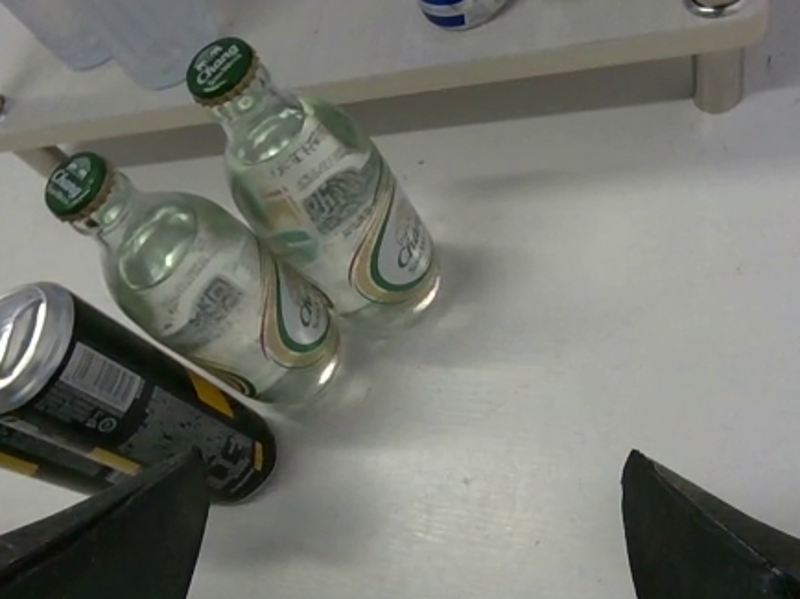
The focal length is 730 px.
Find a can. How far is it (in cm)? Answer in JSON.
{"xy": [50, 367], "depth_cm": 26.0}
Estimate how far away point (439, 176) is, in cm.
41.9
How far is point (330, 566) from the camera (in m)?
0.352
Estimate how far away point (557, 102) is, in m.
0.410
